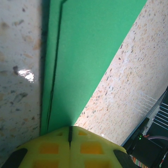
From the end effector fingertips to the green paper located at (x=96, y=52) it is 5.7cm.
